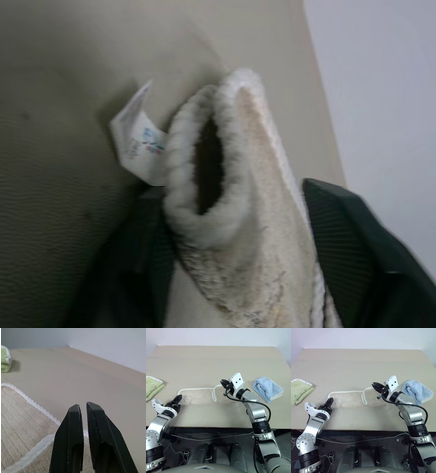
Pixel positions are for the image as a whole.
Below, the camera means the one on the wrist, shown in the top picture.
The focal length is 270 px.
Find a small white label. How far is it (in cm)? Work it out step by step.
Position in the image: (139, 140)
Edge pixels: (130, 100), (153, 185)
Apparent size = sqrt((153 - 130)^2 + (185 - 100)^2) = 88 px
Real size: about 2.7 cm
Depth = focal length * real size / apparent size = 270 * 2.7 / 88 = 8.3 cm
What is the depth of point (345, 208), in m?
0.072
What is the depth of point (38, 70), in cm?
6.6
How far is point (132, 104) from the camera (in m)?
0.081
